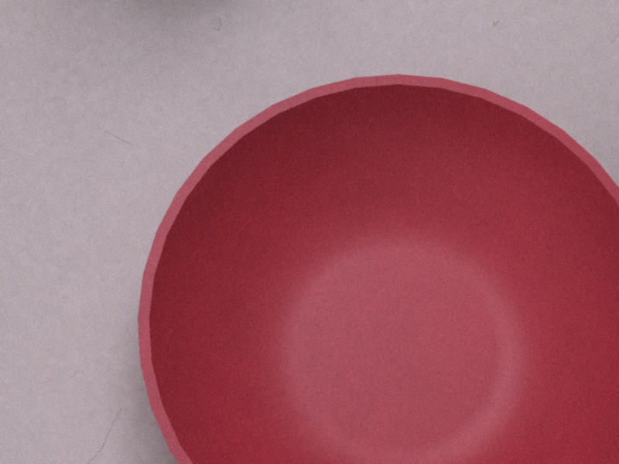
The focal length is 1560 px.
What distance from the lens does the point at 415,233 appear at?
451mm

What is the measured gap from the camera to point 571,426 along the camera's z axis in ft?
1.386

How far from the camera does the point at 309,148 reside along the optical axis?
439 millimetres

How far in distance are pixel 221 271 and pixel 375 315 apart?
4.6cm

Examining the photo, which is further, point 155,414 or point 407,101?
point 407,101

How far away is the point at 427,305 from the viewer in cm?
44.4

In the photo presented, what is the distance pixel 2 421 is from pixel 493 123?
0.160m

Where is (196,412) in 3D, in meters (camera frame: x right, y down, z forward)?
(-0.030, 0.048, 0.415)

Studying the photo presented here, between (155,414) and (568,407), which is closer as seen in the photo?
(155,414)

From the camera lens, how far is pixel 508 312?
444mm

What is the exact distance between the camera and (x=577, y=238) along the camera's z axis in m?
0.434

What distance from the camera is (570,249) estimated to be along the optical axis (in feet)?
1.428

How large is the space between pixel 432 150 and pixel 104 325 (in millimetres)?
106

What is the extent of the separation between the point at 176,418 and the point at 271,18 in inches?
5.34

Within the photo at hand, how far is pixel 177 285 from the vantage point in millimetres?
422

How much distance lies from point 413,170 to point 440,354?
5.3cm

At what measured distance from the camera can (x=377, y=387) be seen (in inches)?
17.20

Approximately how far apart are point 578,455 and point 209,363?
0.102 m

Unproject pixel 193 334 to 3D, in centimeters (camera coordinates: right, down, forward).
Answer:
(-3.1, 2.8, 42.5)

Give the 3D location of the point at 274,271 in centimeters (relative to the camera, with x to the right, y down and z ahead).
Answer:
(-1.0, 1.1, 44.4)
